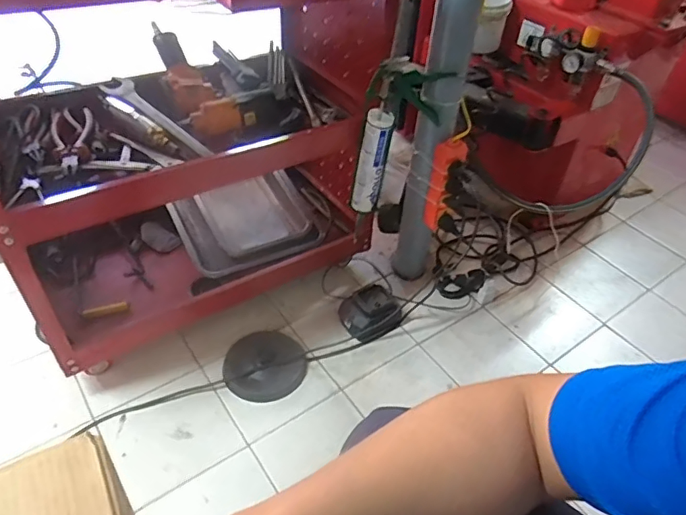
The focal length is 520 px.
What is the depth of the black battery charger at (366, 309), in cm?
111.5
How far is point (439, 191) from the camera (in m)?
1.028
